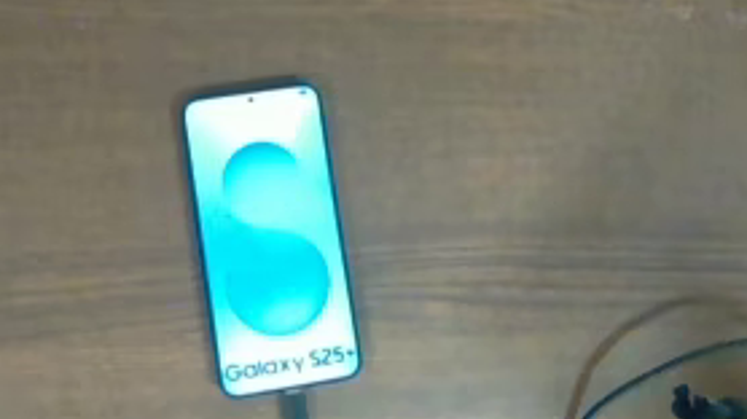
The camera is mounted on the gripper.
Input: narrower than 3.4 cm, the phone at 275,269? Format: JSON
Output: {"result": false}
Input: How long is the phone at 275,269 at its longest point (centimeters)? Format: JSON
Output: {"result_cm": 15.8}
Input: Depth estimate for the phone at 275,269, please. [centimeters] Format: JSON
Output: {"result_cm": 46.1}
